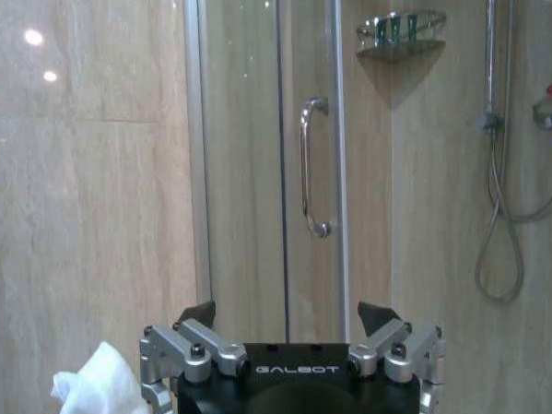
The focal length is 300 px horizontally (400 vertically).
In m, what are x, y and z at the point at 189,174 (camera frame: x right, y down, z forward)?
(-0.218, -0.061, 0.761)

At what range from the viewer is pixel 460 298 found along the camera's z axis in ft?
3.257

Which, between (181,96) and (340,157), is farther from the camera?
(181,96)

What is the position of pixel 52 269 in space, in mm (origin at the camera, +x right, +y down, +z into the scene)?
(-472, 99, 627)

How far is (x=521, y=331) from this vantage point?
0.857m

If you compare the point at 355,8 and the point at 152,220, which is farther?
the point at 355,8

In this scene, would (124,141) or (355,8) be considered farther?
(355,8)

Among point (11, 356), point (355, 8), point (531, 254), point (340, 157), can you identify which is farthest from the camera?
point (355, 8)

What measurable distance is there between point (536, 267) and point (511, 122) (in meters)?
0.312

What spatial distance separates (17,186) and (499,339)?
1.263 m

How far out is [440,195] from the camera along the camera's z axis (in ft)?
3.430

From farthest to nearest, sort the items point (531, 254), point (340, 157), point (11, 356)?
point (531, 254)
point (11, 356)
point (340, 157)

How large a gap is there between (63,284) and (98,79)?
1.120 ft

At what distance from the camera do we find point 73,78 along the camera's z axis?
0.635 metres

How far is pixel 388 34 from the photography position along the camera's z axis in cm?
107.0

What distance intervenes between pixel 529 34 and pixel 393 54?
1.264 ft

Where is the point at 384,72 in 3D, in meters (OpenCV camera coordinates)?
(0.419, -0.388, 1.167)

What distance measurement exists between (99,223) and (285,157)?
0.464 meters

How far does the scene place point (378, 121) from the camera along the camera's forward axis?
1161mm

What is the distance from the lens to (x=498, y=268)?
90.3cm

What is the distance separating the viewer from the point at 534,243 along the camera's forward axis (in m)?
0.831

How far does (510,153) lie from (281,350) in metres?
1.012

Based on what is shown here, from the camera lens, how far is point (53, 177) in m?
0.621
